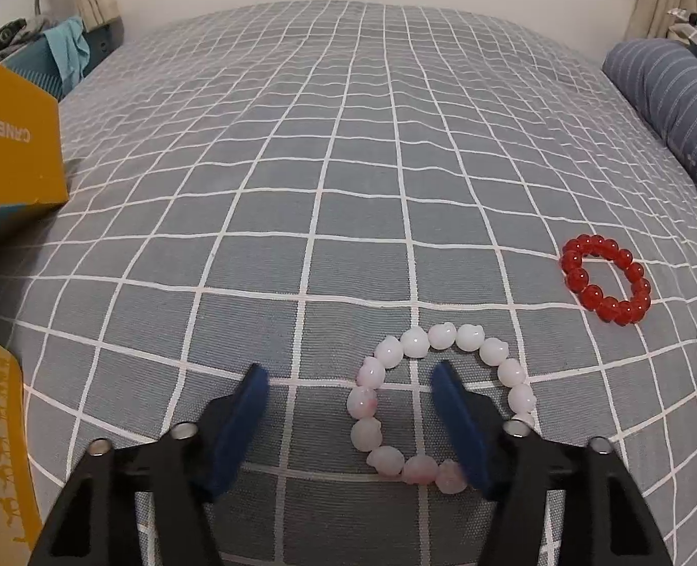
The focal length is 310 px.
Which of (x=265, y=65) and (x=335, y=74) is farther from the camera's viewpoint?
(x=265, y=65)

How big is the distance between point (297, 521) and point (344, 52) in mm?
556

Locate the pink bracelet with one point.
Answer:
(415,343)

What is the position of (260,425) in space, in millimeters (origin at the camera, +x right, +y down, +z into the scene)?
(-32, 51, 102)

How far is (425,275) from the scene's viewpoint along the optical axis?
0.144m

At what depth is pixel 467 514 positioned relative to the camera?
0.081m

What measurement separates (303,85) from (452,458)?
370mm

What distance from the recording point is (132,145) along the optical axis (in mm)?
245

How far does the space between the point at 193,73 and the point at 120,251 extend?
419mm

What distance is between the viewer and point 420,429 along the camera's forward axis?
0.102 metres

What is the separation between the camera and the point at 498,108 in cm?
30.0

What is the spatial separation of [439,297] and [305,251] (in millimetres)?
67

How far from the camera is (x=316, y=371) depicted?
115 millimetres

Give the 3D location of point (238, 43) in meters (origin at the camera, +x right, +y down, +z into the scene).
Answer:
(-0.220, -0.482, 0.462)

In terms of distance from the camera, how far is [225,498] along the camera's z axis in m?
0.083

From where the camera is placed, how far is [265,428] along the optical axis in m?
0.101

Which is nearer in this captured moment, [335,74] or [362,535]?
[362,535]

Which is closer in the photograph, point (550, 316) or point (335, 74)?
point (550, 316)

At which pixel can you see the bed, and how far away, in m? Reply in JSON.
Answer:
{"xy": [352, 189], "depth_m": 0.182}
